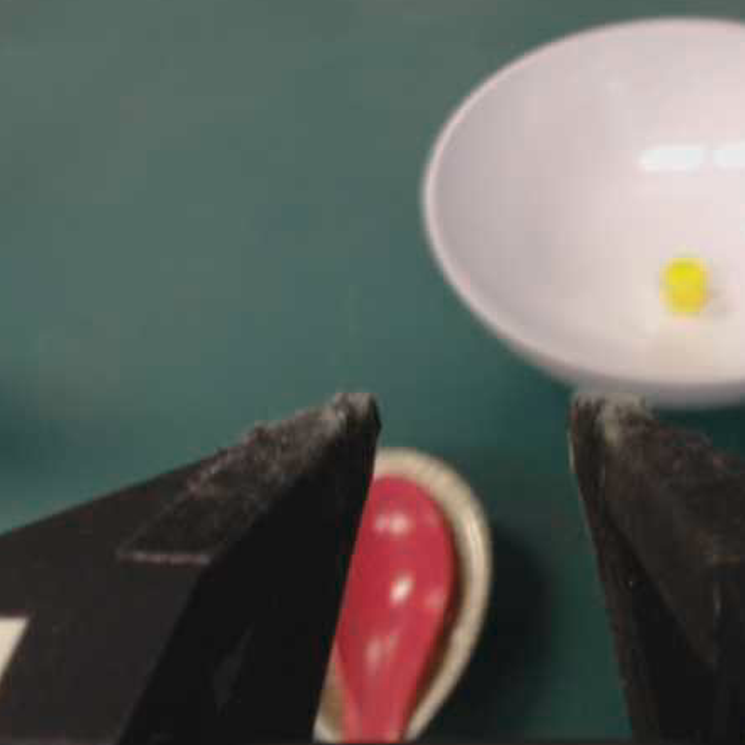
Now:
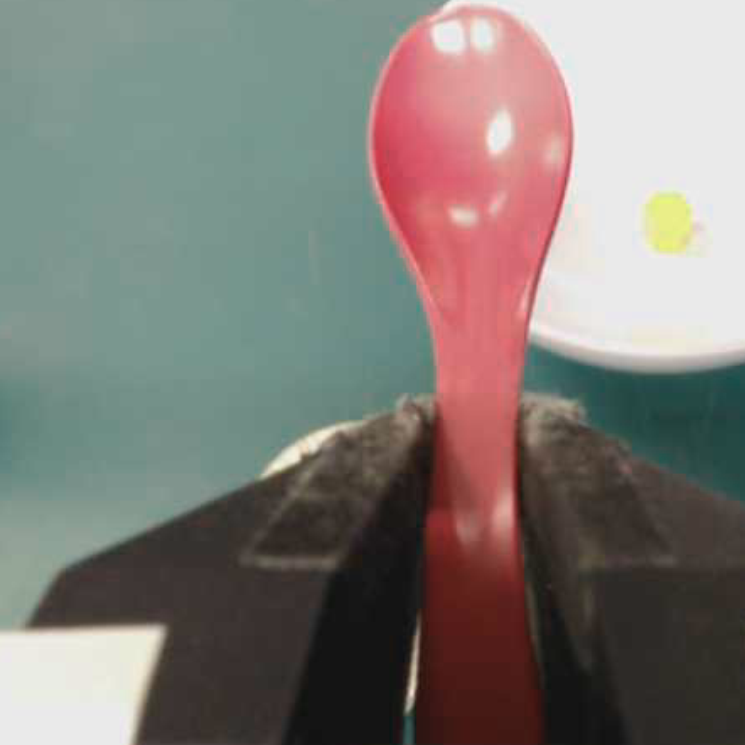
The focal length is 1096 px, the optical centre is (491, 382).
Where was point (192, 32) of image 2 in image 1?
[249, 117]
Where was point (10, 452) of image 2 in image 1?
[55, 478]
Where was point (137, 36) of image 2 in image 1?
[198, 119]
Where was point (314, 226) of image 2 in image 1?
[353, 285]
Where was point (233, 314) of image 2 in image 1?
[273, 360]
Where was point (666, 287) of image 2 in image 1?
[681, 342]
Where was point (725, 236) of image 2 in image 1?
[737, 299]
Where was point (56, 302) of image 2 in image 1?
[108, 345]
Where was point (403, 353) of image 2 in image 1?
[431, 398]
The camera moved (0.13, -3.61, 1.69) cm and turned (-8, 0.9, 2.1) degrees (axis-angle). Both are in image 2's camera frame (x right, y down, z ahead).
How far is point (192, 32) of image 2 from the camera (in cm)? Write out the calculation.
In image 1: (249, 117)
Lens distortion: small
Without the rotation = (249, 117) rotated by (8, -0.9, -2.1) degrees = (207, -43)
Disparity in y = -43 - 32 = -75 px
Pixels from centre = -43 - 382 = -425 px
Depth = (focal length * move down - pixels from centre * move ahead) / disparity = (1096 * (-3.61) - (-425) * 1.69) / (-75) = (-3956.56 - (-718.25)) / (-75) = -3238.31 / (-75) = 43.2 cm
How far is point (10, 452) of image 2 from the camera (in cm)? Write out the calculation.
In image 1: (55, 478)
Lens distortion: small
Without the rotation = (55, 478) rotated by (8, -0.9, -2.1) degrees = (37, 341)
Disparity in y = 341 - 452 = -111 px
Pixels from centre = 341 - 382 = -41 px
Depth = (focal length * move down - pixels from centre * move ahead) / disparity = (1096 * (-3.61) - (-41) * 1.69) / (-111) = (-3956.56 - (-69.29)) / (-111) = -3887.27 / (-111) = 35.0 cm
